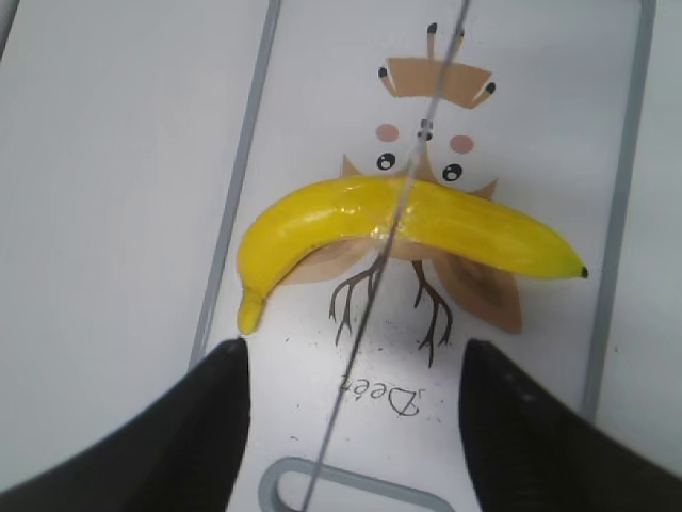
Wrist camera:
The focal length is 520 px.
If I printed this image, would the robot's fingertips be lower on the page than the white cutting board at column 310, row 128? Yes.
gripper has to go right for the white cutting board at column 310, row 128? No
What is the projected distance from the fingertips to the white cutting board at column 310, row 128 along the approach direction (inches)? It's 8.6 in.
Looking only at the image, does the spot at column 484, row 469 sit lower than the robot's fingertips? Yes.
